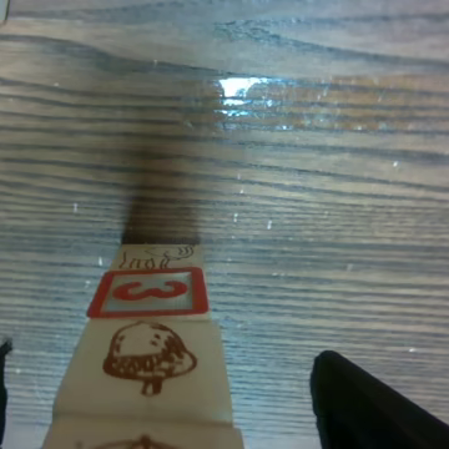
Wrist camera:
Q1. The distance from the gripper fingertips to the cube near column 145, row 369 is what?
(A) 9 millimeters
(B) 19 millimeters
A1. (B)

